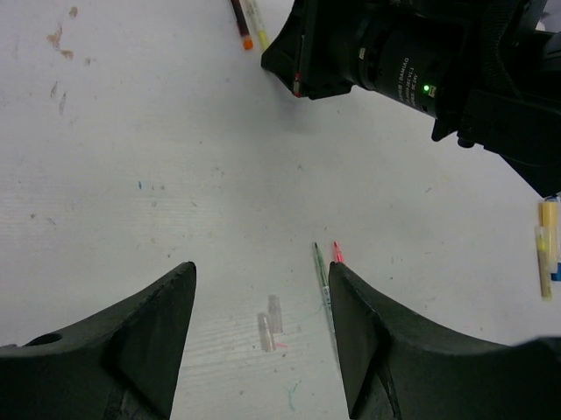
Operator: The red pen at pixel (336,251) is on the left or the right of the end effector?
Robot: Should be right.
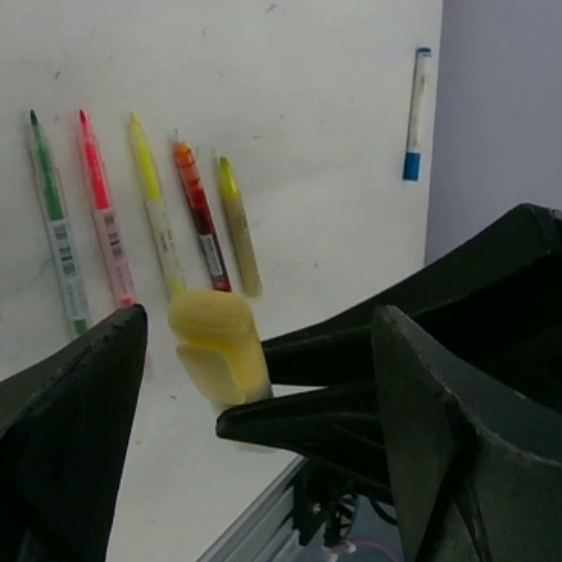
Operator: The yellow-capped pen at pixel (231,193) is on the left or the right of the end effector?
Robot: Should be left.
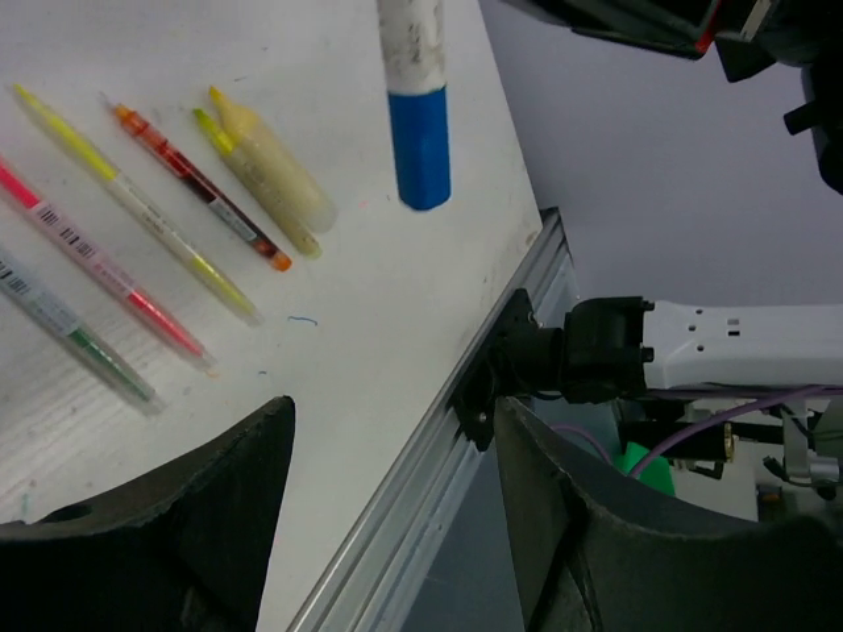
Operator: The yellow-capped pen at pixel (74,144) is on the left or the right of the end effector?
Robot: Should be left.
